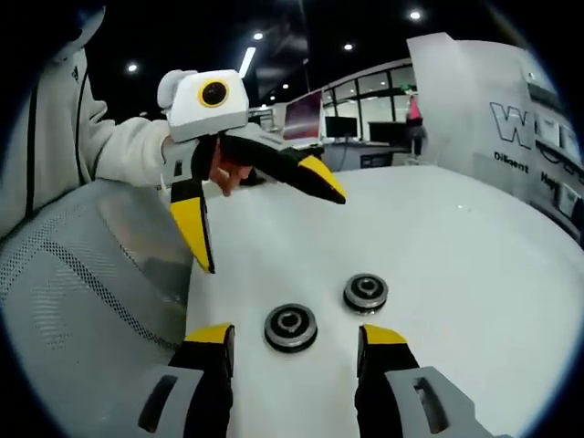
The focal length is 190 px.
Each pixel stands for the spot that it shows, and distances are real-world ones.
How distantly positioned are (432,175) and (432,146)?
65.35 inches

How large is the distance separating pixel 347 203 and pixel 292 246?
19.8 cm

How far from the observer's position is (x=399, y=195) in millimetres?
436

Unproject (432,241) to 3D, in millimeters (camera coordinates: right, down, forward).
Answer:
(218, 15, 247)

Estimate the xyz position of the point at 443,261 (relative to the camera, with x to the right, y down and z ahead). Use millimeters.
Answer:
(201, 40, 202)

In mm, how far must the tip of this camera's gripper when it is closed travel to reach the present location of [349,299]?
58

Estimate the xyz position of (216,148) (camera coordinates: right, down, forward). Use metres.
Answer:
(-0.080, -0.087, 0.174)

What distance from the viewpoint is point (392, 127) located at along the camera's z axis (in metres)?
2.561

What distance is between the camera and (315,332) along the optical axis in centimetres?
13.7

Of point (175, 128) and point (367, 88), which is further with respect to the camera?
point (367, 88)

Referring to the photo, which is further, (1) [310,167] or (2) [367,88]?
(2) [367,88]

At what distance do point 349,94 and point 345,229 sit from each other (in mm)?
4438

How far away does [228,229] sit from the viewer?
351 mm

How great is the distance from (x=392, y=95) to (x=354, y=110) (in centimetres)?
111.7

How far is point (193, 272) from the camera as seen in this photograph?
23.9cm

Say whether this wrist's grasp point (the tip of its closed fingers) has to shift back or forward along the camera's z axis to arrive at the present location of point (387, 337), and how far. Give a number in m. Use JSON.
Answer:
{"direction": "back", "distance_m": 0.044}

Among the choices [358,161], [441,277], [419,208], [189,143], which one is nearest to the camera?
[189,143]

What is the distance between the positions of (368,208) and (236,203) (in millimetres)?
324

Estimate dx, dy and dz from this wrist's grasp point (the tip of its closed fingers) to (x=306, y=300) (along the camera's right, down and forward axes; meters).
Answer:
(0.008, 0.007, 0.060)

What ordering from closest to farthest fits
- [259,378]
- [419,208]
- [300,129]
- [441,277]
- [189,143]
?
[259,378] → [189,143] → [441,277] → [419,208] → [300,129]

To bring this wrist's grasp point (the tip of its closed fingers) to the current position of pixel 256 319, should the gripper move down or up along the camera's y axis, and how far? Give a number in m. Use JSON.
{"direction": "down", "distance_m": 0.022}

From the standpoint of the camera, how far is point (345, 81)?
3131 mm

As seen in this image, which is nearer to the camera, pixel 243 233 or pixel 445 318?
pixel 445 318

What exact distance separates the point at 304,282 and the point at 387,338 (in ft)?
0.442

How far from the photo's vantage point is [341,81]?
316.4 centimetres

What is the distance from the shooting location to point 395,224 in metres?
0.306

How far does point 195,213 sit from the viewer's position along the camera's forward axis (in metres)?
0.118
